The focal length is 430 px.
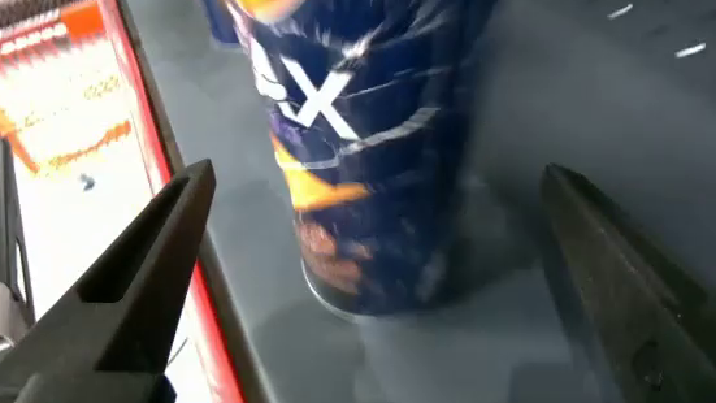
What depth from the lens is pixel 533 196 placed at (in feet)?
0.74

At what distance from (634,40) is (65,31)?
73.0 centimetres

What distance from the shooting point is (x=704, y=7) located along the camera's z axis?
24.7 cm

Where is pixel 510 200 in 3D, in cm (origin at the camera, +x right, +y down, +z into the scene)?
(8.0, 0.0, 22.5)

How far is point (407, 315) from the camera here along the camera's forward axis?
0.637ft

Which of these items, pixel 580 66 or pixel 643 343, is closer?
pixel 643 343

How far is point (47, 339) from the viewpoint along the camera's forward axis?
68mm

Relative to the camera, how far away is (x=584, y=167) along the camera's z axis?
0.23 m

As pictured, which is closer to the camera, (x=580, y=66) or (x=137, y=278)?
(x=137, y=278)

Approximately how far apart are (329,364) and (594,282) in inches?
4.69

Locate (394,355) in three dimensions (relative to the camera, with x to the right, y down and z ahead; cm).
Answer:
(1.5, 6.6, 18.4)

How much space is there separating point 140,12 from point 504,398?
1.269 feet

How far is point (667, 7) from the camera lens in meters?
0.26

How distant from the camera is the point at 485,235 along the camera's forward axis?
214mm

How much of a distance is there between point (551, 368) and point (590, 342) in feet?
0.07

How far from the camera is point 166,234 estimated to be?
3.55 inches

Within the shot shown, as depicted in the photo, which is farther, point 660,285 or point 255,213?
point 255,213

